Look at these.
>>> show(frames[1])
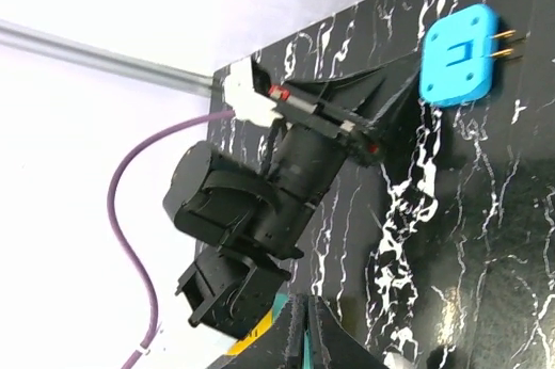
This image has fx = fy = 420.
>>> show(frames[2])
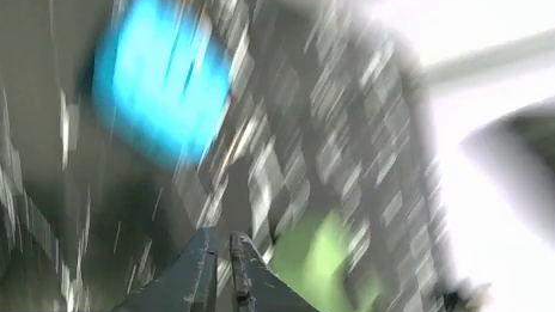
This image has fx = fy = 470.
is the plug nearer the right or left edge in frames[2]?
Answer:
left
